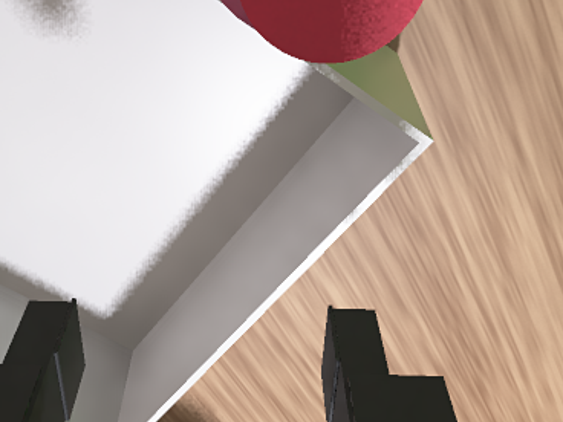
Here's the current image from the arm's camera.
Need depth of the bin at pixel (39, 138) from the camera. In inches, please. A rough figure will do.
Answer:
10 in
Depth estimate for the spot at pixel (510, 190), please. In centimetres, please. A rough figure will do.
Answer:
27 cm
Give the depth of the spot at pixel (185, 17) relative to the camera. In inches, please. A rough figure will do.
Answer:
9 in
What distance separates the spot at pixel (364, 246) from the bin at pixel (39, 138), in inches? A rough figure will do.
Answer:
5 in
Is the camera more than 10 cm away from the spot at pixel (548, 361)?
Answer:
yes
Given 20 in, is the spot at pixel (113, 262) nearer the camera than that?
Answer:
yes
